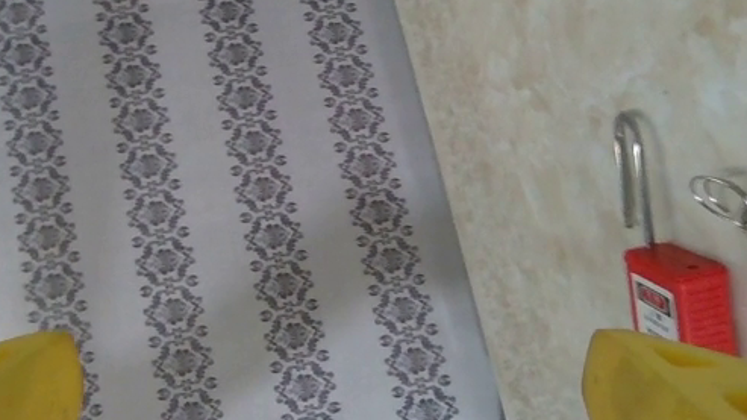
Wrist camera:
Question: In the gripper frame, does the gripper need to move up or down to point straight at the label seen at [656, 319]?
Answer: Down

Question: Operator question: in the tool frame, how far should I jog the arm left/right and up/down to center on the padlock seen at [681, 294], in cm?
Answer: 13.3 centimeters right, 7.9 centimeters down

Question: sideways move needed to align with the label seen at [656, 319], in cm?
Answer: 13.4 centimeters right

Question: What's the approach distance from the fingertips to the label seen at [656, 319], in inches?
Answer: Approx. 4.6 inches

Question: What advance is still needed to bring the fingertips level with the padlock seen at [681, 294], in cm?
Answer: Approx. 10.6 centimeters

